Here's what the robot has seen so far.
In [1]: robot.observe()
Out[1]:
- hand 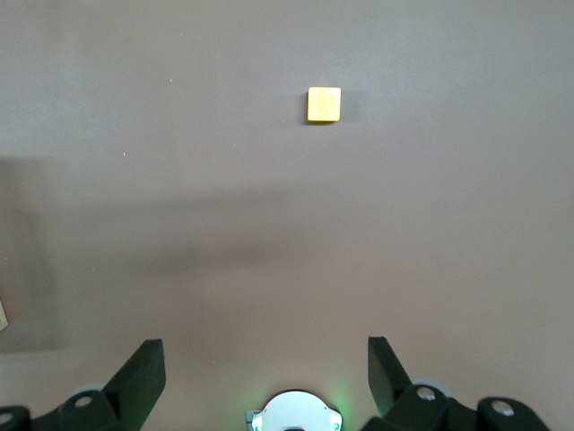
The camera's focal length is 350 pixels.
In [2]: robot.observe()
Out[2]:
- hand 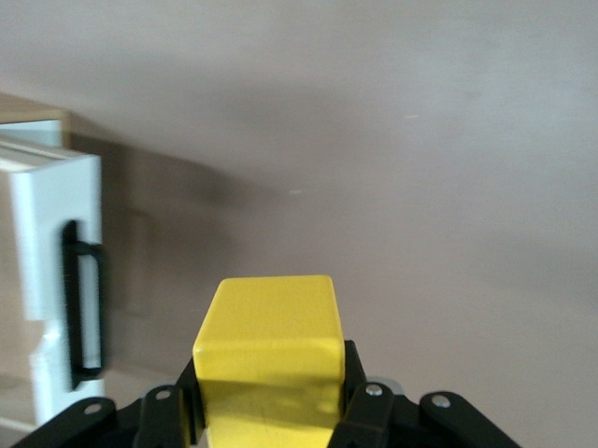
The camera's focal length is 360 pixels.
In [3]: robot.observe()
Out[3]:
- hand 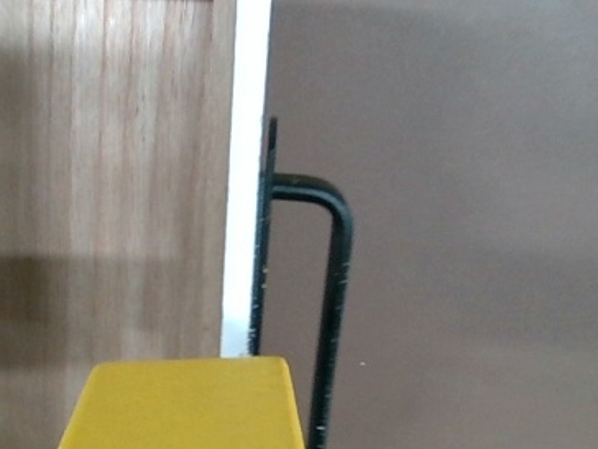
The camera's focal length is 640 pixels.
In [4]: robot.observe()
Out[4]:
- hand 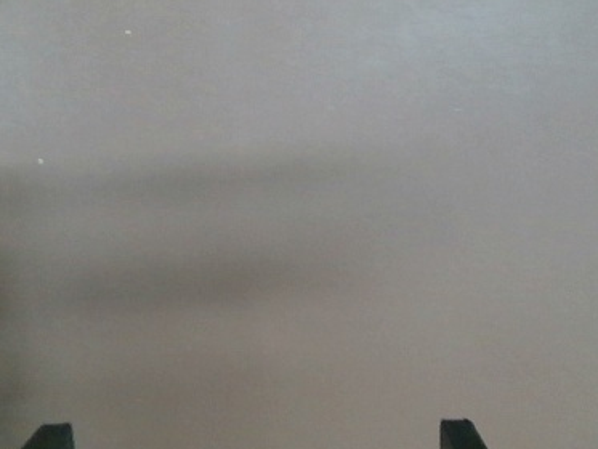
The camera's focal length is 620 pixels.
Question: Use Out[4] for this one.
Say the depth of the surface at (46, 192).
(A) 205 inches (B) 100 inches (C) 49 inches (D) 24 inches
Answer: (D) 24 inches

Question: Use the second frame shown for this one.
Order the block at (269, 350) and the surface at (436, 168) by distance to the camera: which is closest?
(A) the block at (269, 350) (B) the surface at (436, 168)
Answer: (A) the block at (269, 350)

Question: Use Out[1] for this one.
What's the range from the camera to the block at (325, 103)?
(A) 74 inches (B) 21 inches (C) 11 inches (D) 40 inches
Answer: (B) 21 inches

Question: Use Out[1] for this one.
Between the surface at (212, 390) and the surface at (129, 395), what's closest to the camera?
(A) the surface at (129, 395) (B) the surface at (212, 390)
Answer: (A) the surface at (129, 395)

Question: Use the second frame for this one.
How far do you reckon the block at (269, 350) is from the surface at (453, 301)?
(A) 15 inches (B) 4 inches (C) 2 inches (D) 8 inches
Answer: (A) 15 inches

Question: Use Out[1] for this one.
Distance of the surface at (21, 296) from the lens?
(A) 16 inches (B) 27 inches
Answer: (B) 27 inches

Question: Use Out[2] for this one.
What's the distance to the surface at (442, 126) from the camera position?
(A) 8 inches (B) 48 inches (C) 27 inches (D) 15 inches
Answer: (D) 15 inches

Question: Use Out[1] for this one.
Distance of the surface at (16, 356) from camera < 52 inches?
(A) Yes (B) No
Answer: (A) Yes

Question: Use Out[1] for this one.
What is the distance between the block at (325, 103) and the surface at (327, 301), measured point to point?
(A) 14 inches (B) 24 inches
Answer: (A) 14 inches

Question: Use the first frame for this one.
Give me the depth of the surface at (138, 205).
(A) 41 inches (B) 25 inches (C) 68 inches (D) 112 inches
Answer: (B) 25 inches

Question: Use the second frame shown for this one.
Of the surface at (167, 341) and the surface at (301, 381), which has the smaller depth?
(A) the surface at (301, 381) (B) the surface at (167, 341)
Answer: (A) the surface at (301, 381)

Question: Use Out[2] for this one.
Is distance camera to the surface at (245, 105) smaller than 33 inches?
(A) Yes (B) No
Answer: (A) Yes

